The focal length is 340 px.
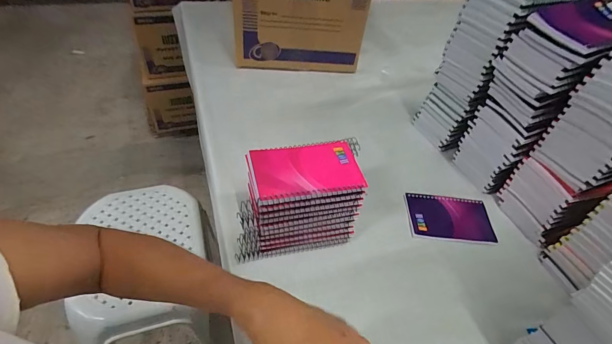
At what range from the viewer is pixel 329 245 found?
46.9 cm

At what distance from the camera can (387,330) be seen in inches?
15.99

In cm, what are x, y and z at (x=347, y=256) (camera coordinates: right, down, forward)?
(5.6, 11.5, 46.1)

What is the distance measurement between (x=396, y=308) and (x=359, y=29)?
60.3 cm

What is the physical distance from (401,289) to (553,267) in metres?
0.243

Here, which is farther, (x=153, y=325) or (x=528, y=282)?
(x=153, y=325)

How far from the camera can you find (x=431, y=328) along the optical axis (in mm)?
411

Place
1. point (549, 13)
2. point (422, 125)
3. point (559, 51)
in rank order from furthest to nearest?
point (422, 125)
point (549, 13)
point (559, 51)

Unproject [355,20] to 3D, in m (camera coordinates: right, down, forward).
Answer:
(0.110, -0.338, 0.752)

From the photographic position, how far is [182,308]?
65.5 centimetres

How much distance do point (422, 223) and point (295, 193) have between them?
24.0 cm

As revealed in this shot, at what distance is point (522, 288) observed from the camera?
45.9 cm

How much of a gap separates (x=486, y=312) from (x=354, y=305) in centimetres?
17.1

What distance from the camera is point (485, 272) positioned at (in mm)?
470

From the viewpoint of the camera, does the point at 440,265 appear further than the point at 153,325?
No

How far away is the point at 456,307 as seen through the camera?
0.431m

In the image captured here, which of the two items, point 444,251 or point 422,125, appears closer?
point 444,251

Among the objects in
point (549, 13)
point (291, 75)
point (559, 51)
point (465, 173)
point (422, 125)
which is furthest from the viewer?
point (291, 75)

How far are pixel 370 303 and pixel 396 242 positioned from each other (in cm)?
10.2

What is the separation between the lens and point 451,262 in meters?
0.475

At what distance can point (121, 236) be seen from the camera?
35.1 centimetres

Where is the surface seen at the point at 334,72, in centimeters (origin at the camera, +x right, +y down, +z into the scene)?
(6.7, -24.0, 81.1)

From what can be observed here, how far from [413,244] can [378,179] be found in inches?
5.79
